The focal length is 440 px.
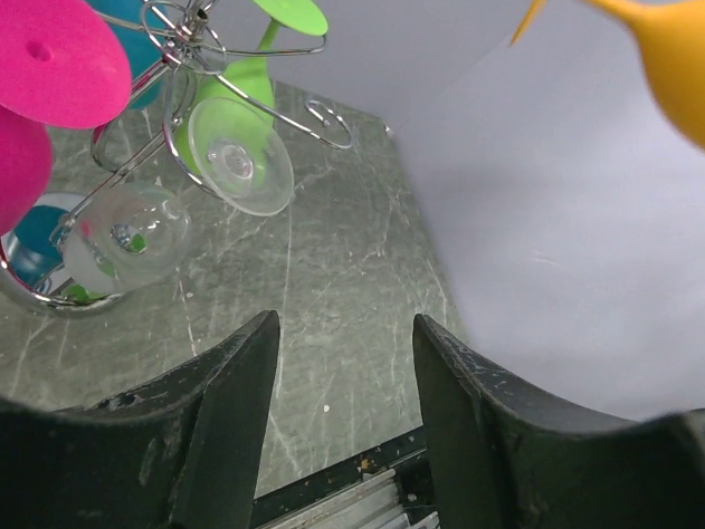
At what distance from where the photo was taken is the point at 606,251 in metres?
0.784

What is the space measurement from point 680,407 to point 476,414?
0.837m

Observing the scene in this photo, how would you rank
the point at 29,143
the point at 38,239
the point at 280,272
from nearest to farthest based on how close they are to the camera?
1. the point at 29,143
2. the point at 38,239
3. the point at 280,272

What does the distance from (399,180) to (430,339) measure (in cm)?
93.7

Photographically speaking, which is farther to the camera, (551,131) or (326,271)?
(551,131)

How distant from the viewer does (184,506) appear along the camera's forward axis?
7.0 centimetres

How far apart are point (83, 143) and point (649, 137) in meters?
0.866

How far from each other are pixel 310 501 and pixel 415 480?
174mm

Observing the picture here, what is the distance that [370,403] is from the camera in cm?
66.8

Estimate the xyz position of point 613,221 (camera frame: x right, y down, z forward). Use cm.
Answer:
(46.5, -7.7, 77.4)

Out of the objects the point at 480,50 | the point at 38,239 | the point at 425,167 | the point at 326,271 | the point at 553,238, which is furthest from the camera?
the point at 425,167

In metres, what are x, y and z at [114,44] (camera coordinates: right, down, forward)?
(-0.118, -0.109, 0.213)

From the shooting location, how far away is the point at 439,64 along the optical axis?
94.6cm

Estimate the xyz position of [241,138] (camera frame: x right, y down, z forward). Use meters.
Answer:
(-0.062, -0.070, 0.244)

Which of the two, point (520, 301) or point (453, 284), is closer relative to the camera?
point (520, 301)

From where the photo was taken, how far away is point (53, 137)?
1.701ft

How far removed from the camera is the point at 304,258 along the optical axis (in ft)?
2.330

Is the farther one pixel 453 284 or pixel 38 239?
pixel 453 284

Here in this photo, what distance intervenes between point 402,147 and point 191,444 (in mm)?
1103

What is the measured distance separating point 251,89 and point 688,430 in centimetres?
38.9

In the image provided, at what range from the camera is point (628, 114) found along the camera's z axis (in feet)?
2.488

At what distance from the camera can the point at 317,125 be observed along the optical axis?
0.901 m

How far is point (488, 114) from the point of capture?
94.5 centimetres
